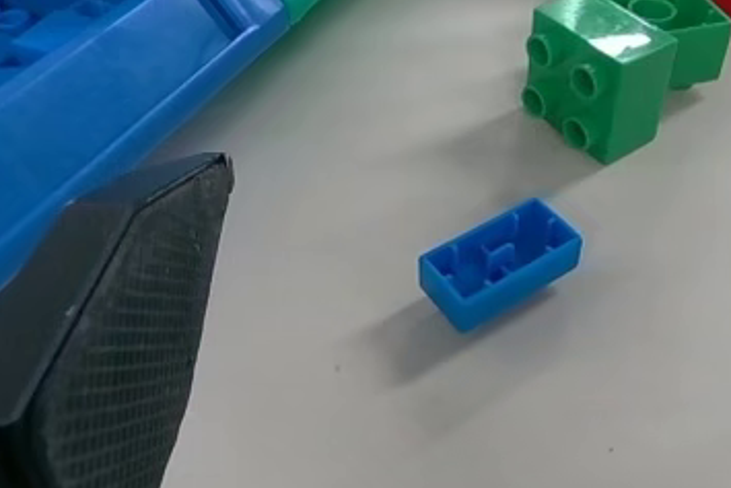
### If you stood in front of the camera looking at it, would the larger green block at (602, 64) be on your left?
yes

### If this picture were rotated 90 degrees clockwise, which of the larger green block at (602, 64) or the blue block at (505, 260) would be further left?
the blue block

